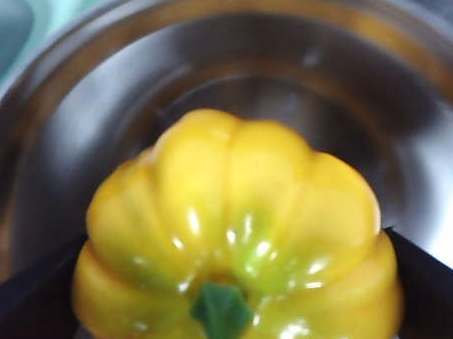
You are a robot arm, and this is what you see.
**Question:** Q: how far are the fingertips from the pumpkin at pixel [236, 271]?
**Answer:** About 3.2 cm

